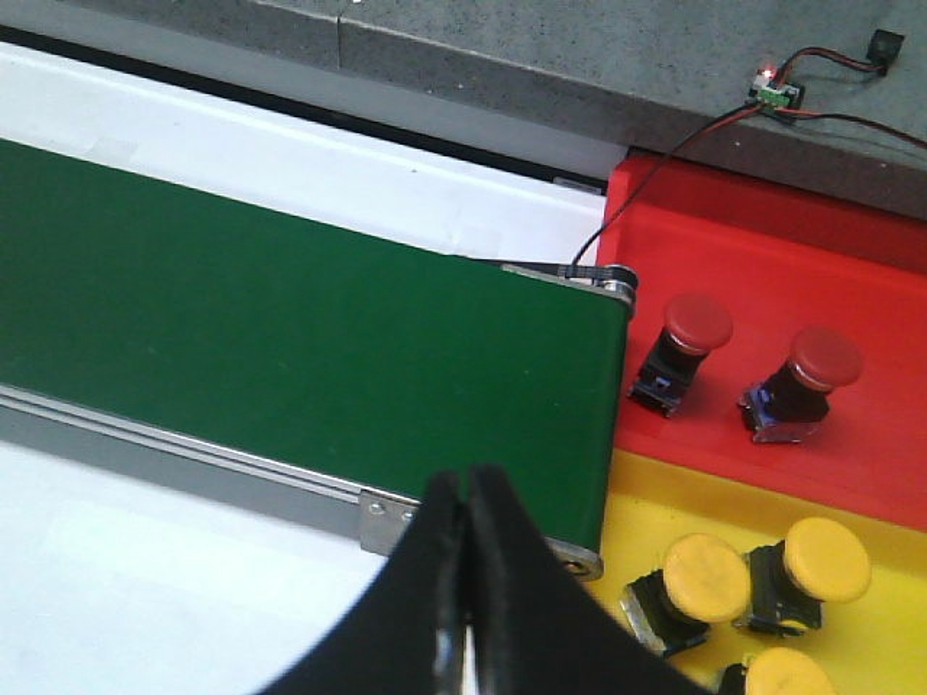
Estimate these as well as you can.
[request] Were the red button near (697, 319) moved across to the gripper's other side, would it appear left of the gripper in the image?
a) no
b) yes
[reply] b
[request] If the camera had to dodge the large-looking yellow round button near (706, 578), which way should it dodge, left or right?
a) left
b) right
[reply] a
